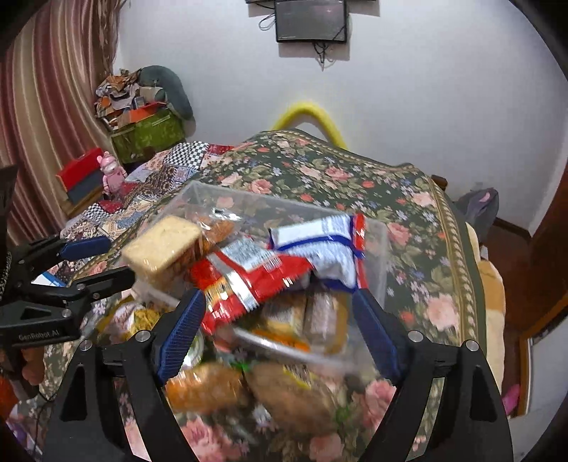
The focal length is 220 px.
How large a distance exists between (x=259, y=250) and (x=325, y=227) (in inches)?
2.59

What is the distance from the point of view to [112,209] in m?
0.743

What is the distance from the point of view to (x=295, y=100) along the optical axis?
118.4cm

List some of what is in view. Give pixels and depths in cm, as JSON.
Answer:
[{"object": "red packet", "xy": [249, 281], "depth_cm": 15.9}, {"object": "cracker pack", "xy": [163, 245], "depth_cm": 18.9}, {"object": "box", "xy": [376, 249], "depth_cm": 20.8}, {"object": "white-and-blue packet", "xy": [320, 249], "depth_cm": 18.7}]

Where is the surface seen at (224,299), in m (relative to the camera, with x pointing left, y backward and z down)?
(0.038, -0.149, 0.045)

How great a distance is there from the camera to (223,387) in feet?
0.385

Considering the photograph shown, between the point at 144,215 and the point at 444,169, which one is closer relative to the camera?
the point at 144,215

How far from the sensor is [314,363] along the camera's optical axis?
0.446ft

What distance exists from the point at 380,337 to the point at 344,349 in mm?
129

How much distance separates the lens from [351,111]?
43.94 inches

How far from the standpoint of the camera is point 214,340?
0.207 metres

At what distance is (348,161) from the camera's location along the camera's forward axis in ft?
1.840

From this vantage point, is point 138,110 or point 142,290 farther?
point 138,110

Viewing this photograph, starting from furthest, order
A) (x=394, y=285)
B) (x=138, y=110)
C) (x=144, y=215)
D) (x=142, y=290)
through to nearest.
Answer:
(x=138, y=110) > (x=144, y=215) > (x=394, y=285) > (x=142, y=290)

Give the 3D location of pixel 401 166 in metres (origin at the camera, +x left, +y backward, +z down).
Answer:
(-0.350, -0.528, -0.197)

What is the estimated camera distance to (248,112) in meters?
1.324

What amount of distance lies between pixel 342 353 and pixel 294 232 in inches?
4.96

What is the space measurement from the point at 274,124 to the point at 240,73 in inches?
17.19
